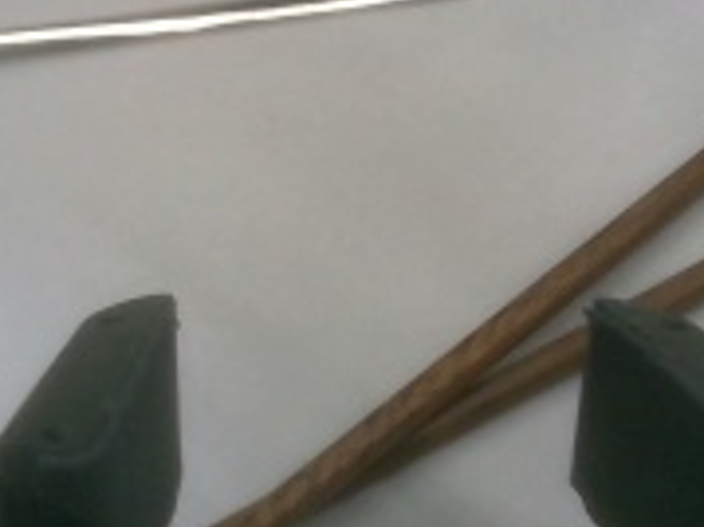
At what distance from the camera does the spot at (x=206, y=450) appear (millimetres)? The camera is 136 mm from the spot at (x=206, y=450).
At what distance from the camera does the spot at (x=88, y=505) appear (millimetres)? The camera is 66 mm from the spot at (x=88, y=505).
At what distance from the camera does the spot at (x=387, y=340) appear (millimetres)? The camera is 149 mm from the spot at (x=387, y=340).
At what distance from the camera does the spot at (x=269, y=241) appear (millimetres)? The camera is 160 mm from the spot at (x=269, y=241).
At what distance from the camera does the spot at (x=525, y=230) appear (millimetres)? The camera is 163 mm from the spot at (x=525, y=230).
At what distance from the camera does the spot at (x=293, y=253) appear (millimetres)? The camera is 159 mm from the spot at (x=293, y=253).
